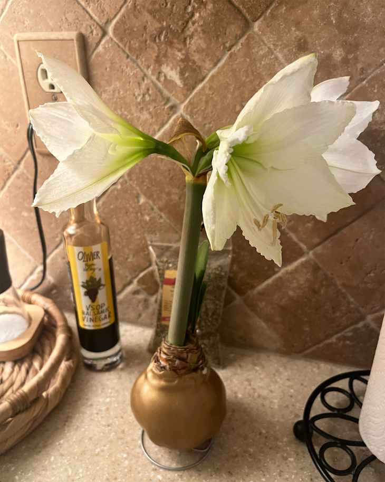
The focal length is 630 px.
**Report the longest visible dimension of the green flower stem seen at (187, 260). [centimeters] No need to be exact.**
16 cm

**Planning a pinch grasp: is the beige outlet cover plate seen at (32, 62) narrower than the 10 cm finger gap? Return a boolean.**
True

**How far would I have to move to get from the black electrical cord seen at (36, 209) to the green flower stem seen at (187, 260) in a straight line, in centimeters? No need to be exact.**
31 cm

**So which is further, the black electrical cord seen at (36, 209) or the green flower stem seen at (187, 260)?**
The black electrical cord

**From this photo, how wide is the balsamic vinegar bottle seen at (94, 286), in centimeters? No need to be exact.**
5 cm

**Between the beige outlet cover plate seen at (32, 62) and the balsamic vinegar bottle seen at (94, 286), what's the distance, in centimeters? No need to be exact.**
27 cm

**What's the distance from my viewpoint to the black metal holder seen at (333, 412), in centimeters? No need to be exact.**
71 cm

